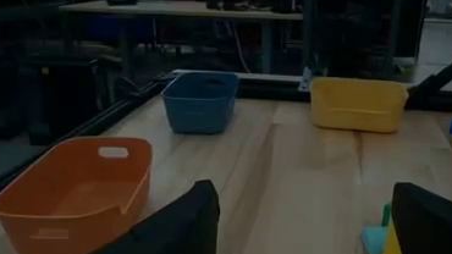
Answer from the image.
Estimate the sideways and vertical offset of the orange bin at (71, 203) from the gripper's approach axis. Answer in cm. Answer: left 22.7 cm; down 15.3 cm
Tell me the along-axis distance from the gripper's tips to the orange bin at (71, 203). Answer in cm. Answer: about 26.7 cm
